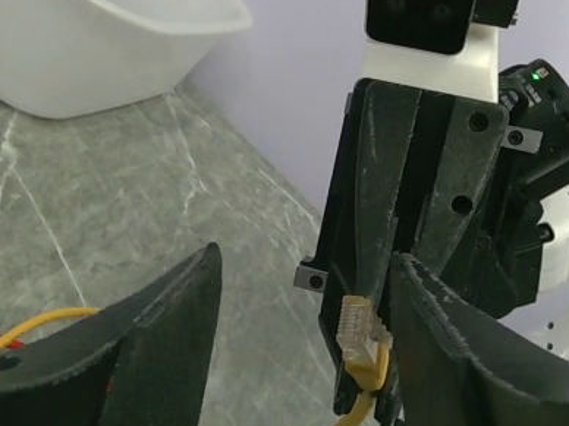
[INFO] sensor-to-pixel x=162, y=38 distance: 54 centimetres
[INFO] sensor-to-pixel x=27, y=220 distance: 46 centimetres
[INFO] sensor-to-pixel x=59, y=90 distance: 53 centimetres
